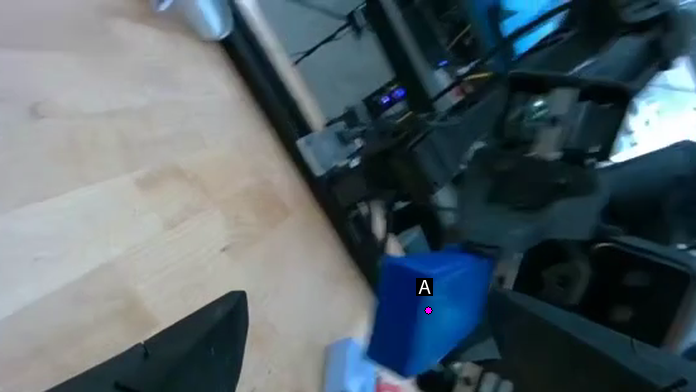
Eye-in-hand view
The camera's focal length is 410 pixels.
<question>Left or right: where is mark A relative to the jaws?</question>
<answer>Going by the photo, right.</answer>
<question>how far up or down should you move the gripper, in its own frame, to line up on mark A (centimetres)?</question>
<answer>Estimate: 0.5cm down.</answer>
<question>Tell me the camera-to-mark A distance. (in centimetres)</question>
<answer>Maybe 11.5cm.</answer>
